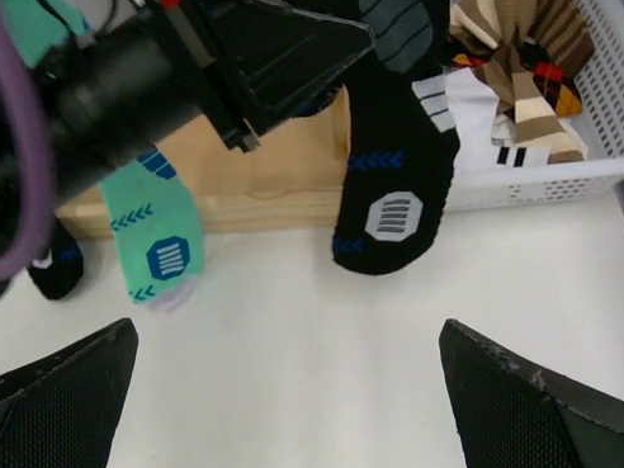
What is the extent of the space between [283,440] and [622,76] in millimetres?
503

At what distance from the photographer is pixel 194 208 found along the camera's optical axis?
499 mm

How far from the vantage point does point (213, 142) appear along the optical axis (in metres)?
0.65

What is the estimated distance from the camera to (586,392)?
0.305 ft

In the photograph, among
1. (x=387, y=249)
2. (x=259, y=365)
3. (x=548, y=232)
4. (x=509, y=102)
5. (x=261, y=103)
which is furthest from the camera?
(x=509, y=102)

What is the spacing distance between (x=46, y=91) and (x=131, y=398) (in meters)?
0.34

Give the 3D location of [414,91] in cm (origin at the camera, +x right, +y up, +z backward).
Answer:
(6.1, 8.5, -30.5)

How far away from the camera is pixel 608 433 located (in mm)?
71

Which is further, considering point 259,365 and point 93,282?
point 93,282

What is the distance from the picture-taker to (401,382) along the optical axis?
0.46m

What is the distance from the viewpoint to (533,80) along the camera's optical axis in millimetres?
598

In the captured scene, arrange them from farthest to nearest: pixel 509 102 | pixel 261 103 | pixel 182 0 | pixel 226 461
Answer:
pixel 509 102 → pixel 226 461 → pixel 261 103 → pixel 182 0

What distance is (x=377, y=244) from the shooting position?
1.271 feet

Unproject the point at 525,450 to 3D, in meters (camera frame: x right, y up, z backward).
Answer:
(0.041, -0.042, -0.095)

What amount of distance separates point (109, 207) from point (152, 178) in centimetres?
4.7

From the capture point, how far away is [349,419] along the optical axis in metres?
0.45

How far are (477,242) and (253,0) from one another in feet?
1.23

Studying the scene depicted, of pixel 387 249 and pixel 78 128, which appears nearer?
pixel 78 128

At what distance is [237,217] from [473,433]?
451mm

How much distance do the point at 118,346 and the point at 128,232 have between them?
35.2cm

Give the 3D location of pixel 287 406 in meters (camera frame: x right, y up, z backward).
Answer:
(-0.023, -0.162, -0.458)

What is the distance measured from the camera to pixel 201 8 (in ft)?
0.74

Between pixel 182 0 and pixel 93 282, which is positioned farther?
pixel 93 282
